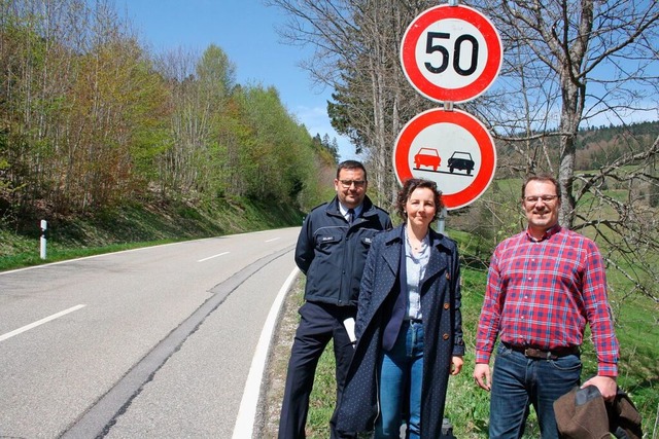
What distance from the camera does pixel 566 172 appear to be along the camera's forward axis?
15.2ft

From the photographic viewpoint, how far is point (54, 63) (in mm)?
16875

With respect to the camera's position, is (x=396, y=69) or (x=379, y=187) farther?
(x=379, y=187)

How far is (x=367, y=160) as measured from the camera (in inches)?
627

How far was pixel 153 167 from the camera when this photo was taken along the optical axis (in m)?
25.7

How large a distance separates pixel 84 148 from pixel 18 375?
635 inches

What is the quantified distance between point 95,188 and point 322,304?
62.5 feet

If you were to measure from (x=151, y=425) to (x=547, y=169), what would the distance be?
4530mm

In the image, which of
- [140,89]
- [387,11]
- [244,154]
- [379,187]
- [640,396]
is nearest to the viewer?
[640,396]

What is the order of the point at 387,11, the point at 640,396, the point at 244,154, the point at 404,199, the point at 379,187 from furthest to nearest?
the point at 244,154
the point at 379,187
the point at 387,11
the point at 640,396
the point at 404,199

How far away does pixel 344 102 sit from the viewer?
1474cm

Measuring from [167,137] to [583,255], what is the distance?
85.0 ft

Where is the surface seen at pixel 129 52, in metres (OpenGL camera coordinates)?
(-8.11, 6.75, -20.67)

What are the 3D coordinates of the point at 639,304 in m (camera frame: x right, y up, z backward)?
(3.43, -0.94, -5.63)

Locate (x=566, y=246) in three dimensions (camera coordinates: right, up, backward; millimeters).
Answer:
(1212, -137, -2607)

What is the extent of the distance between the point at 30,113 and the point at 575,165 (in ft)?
54.0

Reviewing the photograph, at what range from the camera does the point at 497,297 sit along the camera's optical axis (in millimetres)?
2818

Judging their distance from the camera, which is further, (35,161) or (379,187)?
(35,161)

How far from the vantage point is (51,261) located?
484 inches

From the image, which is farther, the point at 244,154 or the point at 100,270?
the point at 244,154

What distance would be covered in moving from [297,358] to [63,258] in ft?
37.9

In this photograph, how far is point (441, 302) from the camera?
280cm

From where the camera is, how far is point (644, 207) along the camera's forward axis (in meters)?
4.71
